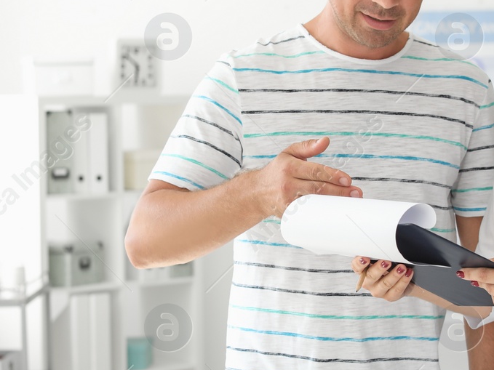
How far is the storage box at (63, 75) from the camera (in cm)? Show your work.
Edge pixels: (23, 77), (94, 77)
Real span ≈ 31.3 cm
Span in pixels = 94 − 23 = 71 px
Focal length ≈ 930 px
Depth = focal length × real span ÷ span in pixels = 930 × 31.3 ÷ 71 = 410.0 cm
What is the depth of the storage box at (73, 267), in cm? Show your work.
Edge pixels: (48, 264), (104, 264)
Real span ≈ 24.9 cm
Span in pixels = 104 − 48 = 56 px
Depth = focal length × real span ÷ span in pixels = 930 × 24.9 ÷ 56 = 413.5 cm
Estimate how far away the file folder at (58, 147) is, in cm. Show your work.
Edge pixels: (58, 111), (61, 194)
Real span ≈ 36.4 cm
Span in pixels = √((61 − 58)² + (194 − 111)²) = 83 px
Depth = focal length × real span ÷ span in pixels = 930 × 36.4 ÷ 83 = 407.9 cm
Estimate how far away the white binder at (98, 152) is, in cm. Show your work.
Edge pixels: (98, 112), (98, 194)
Real span ≈ 36.3 cm
Span in pixels = 194 − 112 = 82 px
Depth = focal length × real span ÷ span in pixels = 930 × 36.3 ÷ 82 = 411.7 cm
